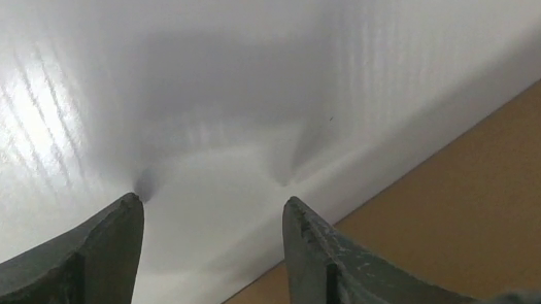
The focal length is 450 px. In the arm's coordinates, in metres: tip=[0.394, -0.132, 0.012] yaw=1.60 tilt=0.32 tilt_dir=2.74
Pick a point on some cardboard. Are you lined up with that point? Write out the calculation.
Cardboard: at (527, 210)
Going straight down, the gripper lands at: (210, 193)
Offset right in the image ≈ 0.080 m
Offset up in the image ≈ 0.021 m, after correcting for the viewing angle (in raw pixels, the point is below the landing spot)
Image right, in the arm's axes = (cos(yaw), sin(yaw)) = (cos(1.60), sin(1.60)) = (-0.029, 1.000)
Image up, in the arm's axes = (-sin(yaw), cos(yaw)) = (-1.000, -0.029)
Move = offset right · image right + offset up · image up = 0.080 · (-0.029, 1.000) + 0.021 · (-1.000, -0.029) = (-0.023, 0.079) m
New position = tip + move = (0.394, -0.132) + (-0.023, 0.079) = (0.371, -0.053) m
Distance to move = √((-0.023)² + 0.079²) = 0.082 m
Lined up (within 0.02 m)? 0.082 ≥ 0.02, so no
